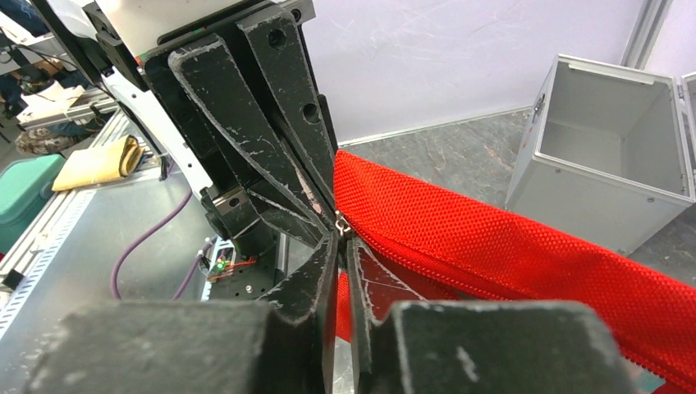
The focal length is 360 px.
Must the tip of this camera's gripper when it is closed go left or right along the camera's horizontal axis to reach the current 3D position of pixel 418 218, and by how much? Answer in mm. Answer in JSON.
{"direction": "right", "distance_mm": 27}

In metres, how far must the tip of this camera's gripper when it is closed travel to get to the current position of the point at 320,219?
0.013

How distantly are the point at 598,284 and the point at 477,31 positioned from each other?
0.677 m

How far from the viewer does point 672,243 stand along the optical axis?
17.72 inches

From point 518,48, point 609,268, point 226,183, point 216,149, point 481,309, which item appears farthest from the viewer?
point 518,48

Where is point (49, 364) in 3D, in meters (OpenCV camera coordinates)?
(-0.026, 0.015, 0.031)

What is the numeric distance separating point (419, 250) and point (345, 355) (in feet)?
1.172

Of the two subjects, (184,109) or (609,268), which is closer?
(609,268)

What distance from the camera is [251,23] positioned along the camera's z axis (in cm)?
13.5

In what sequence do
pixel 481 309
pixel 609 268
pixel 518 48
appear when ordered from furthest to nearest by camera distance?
pixel 518 48 > pixel 609 268 > pixel 481 309

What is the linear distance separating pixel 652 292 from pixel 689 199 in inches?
14.52

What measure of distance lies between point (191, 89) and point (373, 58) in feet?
2.031

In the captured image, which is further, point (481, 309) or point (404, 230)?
point (404, 230)

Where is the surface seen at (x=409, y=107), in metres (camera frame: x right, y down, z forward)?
(0.138, -0.200, 0.777)

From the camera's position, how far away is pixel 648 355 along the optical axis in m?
0.105

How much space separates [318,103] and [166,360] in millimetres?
151

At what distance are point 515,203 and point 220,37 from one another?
1.428ft

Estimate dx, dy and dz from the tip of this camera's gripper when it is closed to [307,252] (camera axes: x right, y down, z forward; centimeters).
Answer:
(-6.0, 6.9, 41.3)

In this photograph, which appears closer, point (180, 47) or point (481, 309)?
point (481, 309)

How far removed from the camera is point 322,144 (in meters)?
0.156

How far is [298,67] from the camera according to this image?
0.148 metres

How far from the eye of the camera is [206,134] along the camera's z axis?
6.33 inches

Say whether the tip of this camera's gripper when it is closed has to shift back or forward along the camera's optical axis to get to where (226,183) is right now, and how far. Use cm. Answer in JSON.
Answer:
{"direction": "forward", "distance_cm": 4.8}

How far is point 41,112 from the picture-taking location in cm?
112.9

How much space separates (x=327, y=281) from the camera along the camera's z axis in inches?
3.79

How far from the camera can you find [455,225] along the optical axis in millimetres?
122

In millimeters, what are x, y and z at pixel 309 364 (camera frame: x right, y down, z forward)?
(-6, 29, 61)
